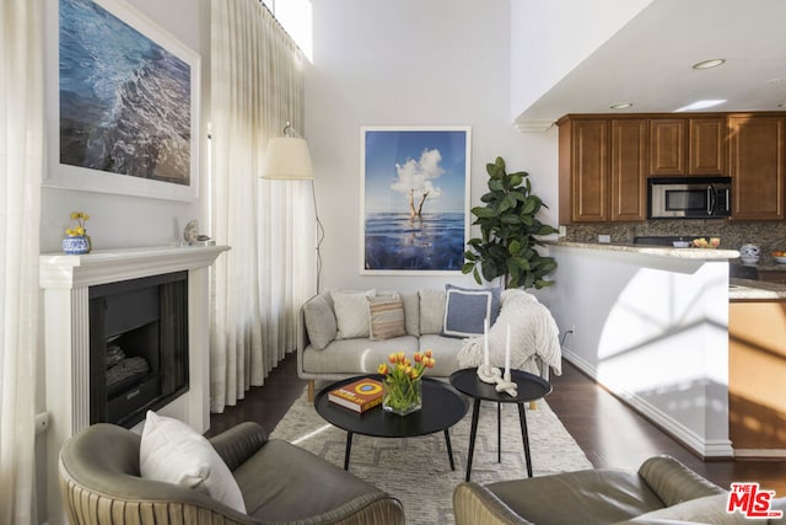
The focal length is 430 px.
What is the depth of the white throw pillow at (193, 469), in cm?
114.5
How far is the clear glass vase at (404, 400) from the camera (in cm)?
214.8
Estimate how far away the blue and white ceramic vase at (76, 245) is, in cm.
176.1
